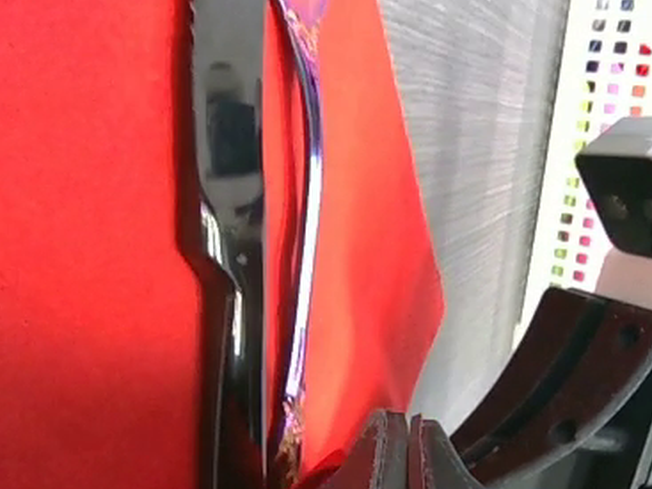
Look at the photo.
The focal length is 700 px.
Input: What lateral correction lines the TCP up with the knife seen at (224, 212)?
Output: Left: 3 centimetres
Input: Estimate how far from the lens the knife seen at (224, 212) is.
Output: 12 centimetres
